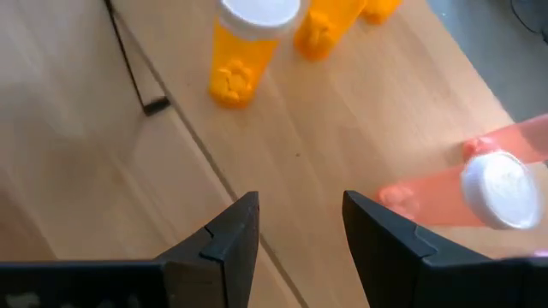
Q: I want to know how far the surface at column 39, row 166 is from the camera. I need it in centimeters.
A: Around 23.0 cm.
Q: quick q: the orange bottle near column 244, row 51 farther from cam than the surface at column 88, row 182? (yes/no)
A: No
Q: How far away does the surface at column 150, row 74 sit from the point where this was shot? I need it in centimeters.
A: Looks like 27.8 cm.
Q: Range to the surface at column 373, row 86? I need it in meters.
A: Roughly 0.166 m.
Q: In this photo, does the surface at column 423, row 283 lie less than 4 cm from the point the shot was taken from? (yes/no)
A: No
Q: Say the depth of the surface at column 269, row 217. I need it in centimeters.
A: Close to 12.8 cm.
